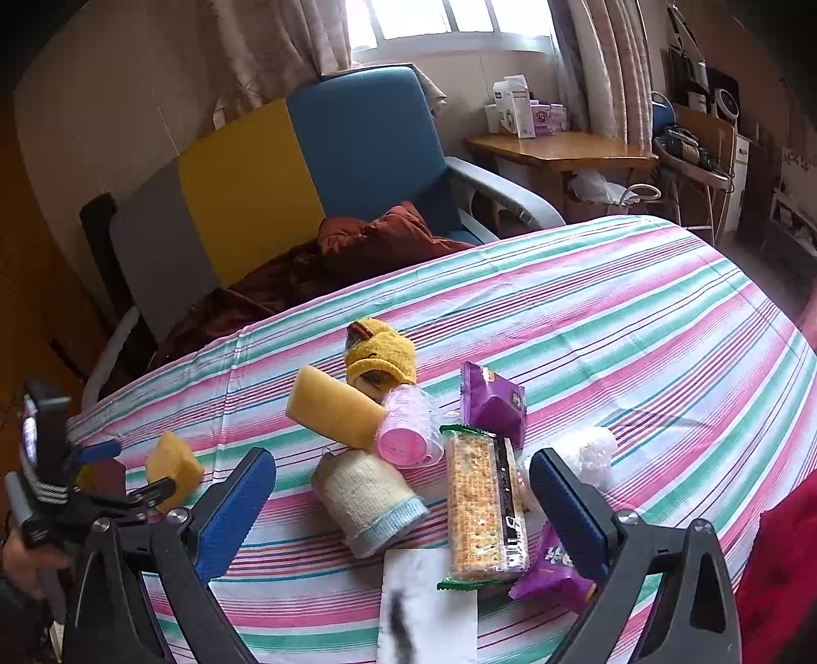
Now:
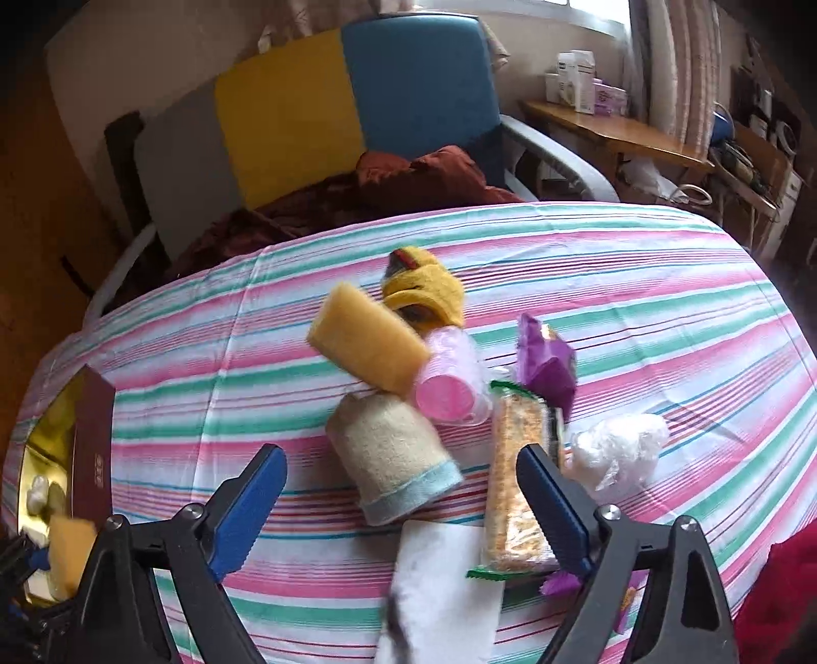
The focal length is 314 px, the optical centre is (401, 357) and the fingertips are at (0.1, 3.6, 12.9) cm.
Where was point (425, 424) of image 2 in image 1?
[390, 470]
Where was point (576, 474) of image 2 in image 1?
[529, 494]
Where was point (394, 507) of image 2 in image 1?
[372, 540]
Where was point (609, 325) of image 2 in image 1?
[555, 352]
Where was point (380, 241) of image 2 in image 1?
[342, 311]
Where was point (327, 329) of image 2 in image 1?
[298, 404]
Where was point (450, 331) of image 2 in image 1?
[404, 388]
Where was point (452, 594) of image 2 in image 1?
[434, 608]
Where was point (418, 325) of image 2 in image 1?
[379, 386]
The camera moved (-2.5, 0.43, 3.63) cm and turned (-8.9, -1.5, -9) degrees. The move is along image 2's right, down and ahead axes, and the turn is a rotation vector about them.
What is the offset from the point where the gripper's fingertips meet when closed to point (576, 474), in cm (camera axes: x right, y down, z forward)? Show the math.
Match in image 1: (529, 494)
Lens distortion: too large to triangulate
Depth by eye ≈ 14.6 cm
Right of the camera ≈ 9.7 cm
Down from the camera ≈ 6.5 cm
From the fingertips = (right, down, depth) - fingertips = (9.7, 6.5, 14.6) - (0.1, 3.6, 12.9) = (9.6, 2.9, 1.7) cm
Would the fingertips close on that exact spot? no
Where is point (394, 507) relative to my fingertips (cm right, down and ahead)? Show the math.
Match in image 1: (372, 540)
Lens distortion: too large to triangulate
Depth by eye ≈ 14.5 cm
Right of the camera ≈ -0.3 cm
Down from the camera ≈ 7.6 cm
From the fingertips = (right, down, depth) - fingertips = (-0.3, 7.6, 14.5) - (0.1, 3.6, 12.9) = (-0.4, 4.0, 1.6) cm
Would the fingertips close on that exact spot? no
